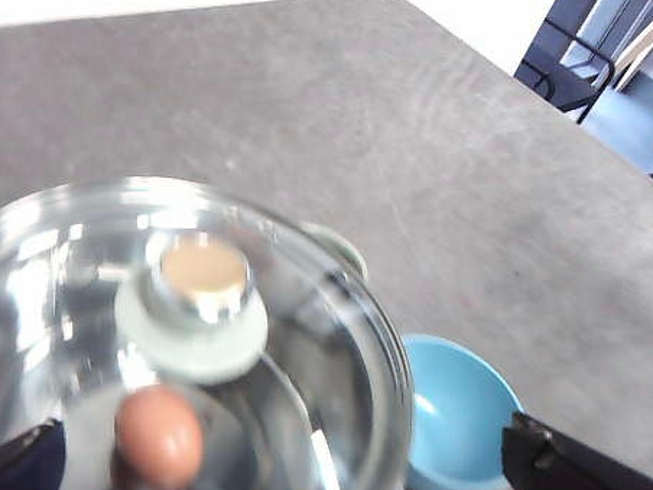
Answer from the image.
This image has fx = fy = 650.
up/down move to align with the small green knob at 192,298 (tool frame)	down 0.021 meters
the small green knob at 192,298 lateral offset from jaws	left 0.039 meters
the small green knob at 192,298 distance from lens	0.272 meters
